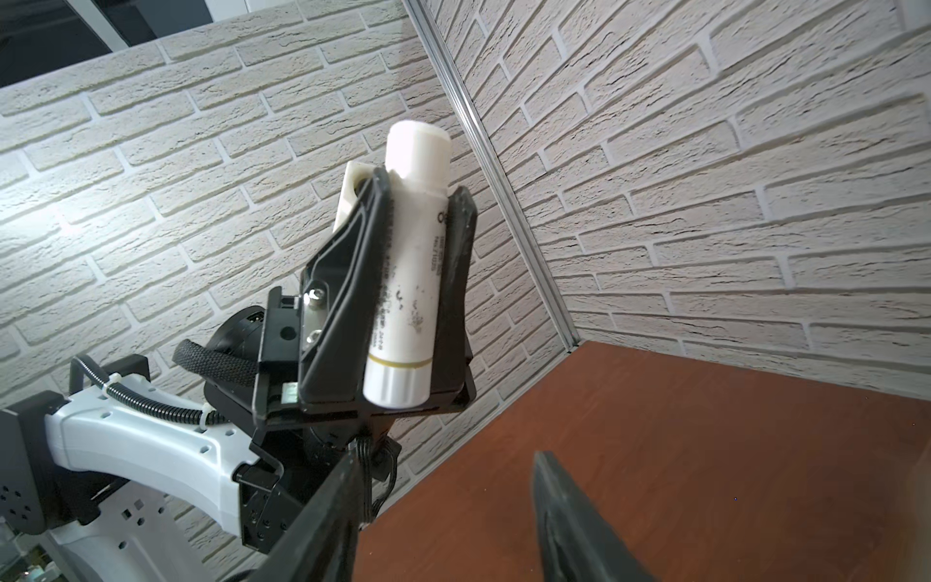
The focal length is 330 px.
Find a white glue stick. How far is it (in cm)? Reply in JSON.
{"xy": [399, 366], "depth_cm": 11.4}
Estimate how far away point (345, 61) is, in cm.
72.4
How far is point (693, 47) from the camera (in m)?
0.400
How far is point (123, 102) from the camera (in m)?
0.589
